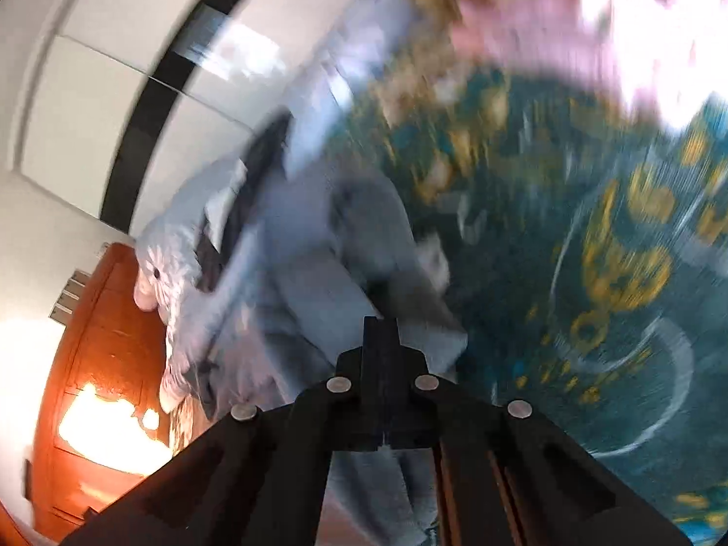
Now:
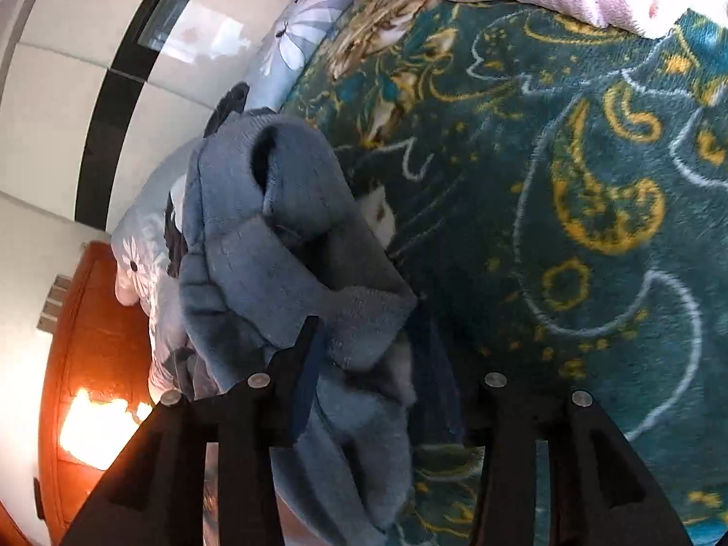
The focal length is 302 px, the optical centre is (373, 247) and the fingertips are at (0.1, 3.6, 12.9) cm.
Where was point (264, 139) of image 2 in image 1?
[340, 192]
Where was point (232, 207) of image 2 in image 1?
[306, 246]
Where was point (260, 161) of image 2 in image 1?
[335, 209]
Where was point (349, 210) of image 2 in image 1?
[412, 258]
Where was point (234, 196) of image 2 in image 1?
[309, 236]
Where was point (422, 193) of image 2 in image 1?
[475, 246]
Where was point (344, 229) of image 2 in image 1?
[405, 273]
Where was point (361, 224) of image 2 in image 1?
[421, 270]
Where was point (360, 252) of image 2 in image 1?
[418, 294]
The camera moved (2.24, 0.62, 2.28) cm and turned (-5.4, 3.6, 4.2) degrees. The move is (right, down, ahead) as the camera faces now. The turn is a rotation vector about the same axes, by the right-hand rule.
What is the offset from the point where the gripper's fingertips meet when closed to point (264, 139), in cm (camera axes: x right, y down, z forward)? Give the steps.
Match in image 1: (340, 192)
Lens distortion: too large to triangulate
Depth by eye ≈ 13.5 cm
Right of the camera ≈ -5.4 cm
Down from the camera ≈ -5.3 cm
Offset = (right, down, depth) − fingertips = (-5.4, -5.3, 13.5) − (0.1, 3.6, 12.9) = (-5.5, -8.9, 0.6) cm
Between the fingers? no
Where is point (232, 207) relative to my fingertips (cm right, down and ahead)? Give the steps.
Match in image 1: (306, 246)
Lens distortion: too large to triangulate
Depth by eye ≈ 13.8 cm
Right of the camera ≈ -7.0 cm
Down from the camera ≈ -2.0 cm
Offset = (right, down, depth) − fingertips = (-7.0, -2.0, 13.8) − (0.1, 3.6, 12.9) = (-7.1, -5.6, 0.9) cm
Between the fingers? no
